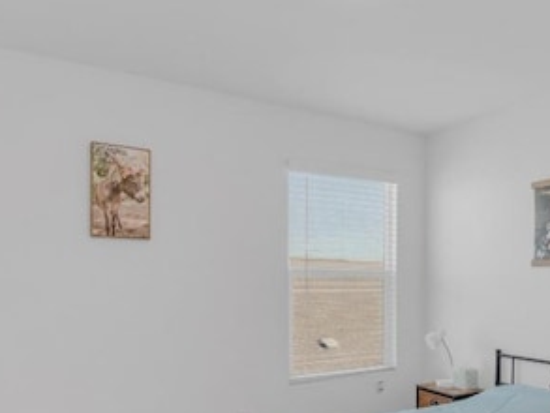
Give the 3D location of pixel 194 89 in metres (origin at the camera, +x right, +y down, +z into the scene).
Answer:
(-0.50, -0.76, 3.79)

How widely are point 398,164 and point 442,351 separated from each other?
1618mm

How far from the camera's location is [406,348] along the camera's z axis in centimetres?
428

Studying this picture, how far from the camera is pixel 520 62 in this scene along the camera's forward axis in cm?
303

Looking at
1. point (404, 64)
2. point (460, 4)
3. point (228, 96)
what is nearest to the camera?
point (460, 4)

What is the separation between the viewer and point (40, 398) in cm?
321

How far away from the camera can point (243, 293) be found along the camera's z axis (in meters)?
3.77

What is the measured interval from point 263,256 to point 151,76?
1371mm

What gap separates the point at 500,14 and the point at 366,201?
203 centimetres

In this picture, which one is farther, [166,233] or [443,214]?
[443,214]

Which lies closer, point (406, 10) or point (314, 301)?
point (406, 10)

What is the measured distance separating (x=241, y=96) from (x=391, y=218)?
5.08 ft

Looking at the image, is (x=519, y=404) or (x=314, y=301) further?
(x=314, y=301)

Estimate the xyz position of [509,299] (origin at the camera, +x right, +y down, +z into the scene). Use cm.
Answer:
(168, 66, 351)

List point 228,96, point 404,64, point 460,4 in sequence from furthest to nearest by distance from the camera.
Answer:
point 228,96
point 404,64
point 460,4

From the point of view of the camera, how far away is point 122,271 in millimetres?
3487

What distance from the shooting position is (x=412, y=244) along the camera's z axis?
4404 mm

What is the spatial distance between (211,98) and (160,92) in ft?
1.09

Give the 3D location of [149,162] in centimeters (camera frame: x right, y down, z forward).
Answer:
(-76, -26, 361)

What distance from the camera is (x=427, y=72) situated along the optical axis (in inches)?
128

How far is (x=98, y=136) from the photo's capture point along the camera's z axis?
3.53 metres

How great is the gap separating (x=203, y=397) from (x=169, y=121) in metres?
1.84

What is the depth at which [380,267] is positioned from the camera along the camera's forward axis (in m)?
4.31
